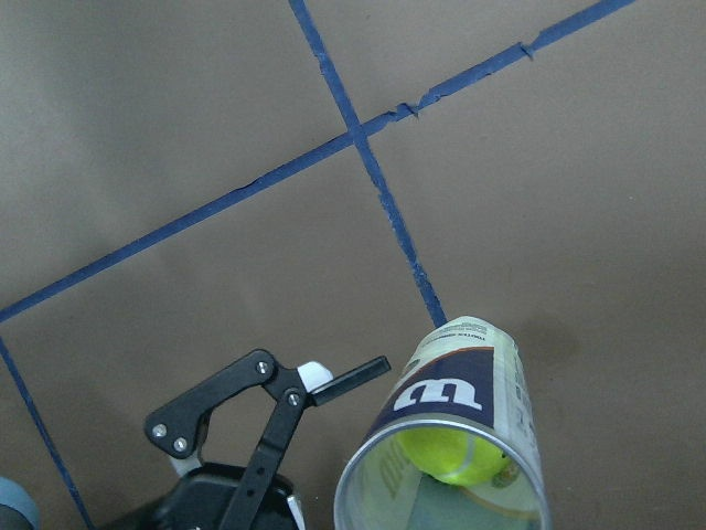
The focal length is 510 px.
**how far between the surface at 658,324 and the surface at 134,400
[metres]**
0.429 m

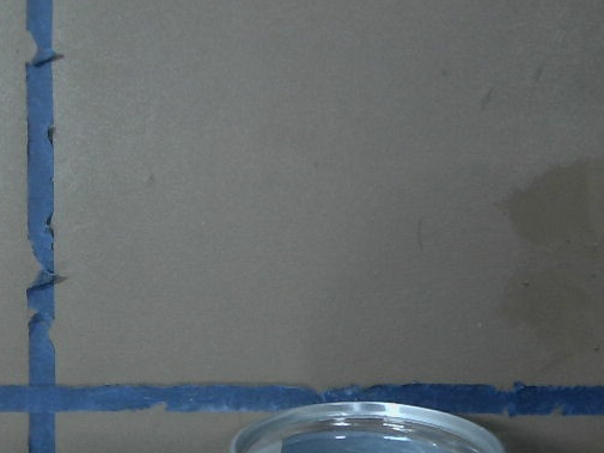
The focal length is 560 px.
**how far between the surface at 66,252 and the surface at 414,421
[metres]**
0.140 m

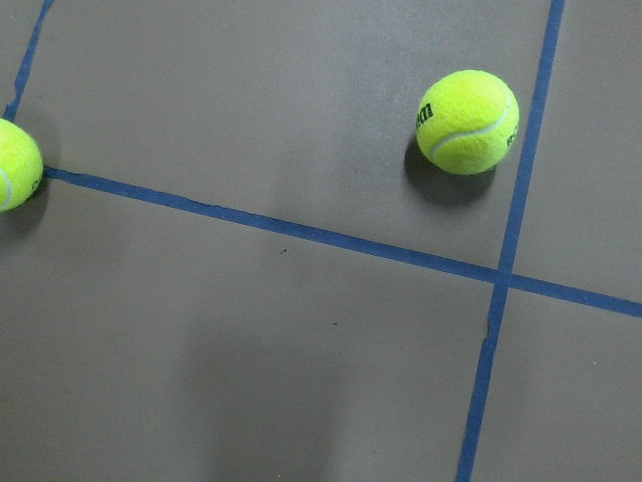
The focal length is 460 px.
**how far between the surface at 454,159 and the surface at 212,380
[metres]**
0.230 m

